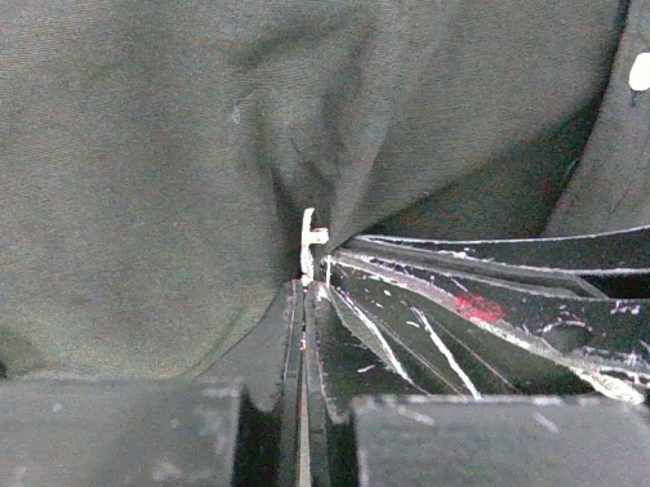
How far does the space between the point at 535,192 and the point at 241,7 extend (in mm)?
116

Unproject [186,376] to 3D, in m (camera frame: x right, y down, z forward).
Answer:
(-0.043, 0.041, 0.155)

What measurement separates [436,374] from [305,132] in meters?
0.079

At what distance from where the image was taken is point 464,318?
129mm

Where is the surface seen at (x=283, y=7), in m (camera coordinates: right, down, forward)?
(-0.010, -0.059, 0.123)

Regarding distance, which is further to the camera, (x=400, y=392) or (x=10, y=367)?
(x=10, y=367)

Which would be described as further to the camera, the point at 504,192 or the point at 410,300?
the point at 504,192

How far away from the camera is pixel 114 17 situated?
115 mm

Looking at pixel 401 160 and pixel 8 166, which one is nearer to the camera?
pixel 8 166

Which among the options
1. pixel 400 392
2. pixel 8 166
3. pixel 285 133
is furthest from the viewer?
pixel 285 133

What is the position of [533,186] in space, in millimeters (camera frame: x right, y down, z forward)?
(71, -20, 174)

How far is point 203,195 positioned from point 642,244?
0.369 ft

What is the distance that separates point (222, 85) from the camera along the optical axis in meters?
0.133

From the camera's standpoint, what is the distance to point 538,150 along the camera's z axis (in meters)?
0.168

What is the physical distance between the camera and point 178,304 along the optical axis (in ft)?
0.484

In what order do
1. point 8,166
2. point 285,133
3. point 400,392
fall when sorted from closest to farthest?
point 400,392 < point 8,166 < point 285,133

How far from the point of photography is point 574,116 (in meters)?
0.167

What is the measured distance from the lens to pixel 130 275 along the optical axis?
0.140m

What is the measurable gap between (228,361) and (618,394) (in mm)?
81

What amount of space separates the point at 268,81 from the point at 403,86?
1.48 inches

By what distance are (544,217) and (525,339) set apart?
8.0 centimetres

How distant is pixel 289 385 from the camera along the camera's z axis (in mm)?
77

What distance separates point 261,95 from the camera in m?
0.137
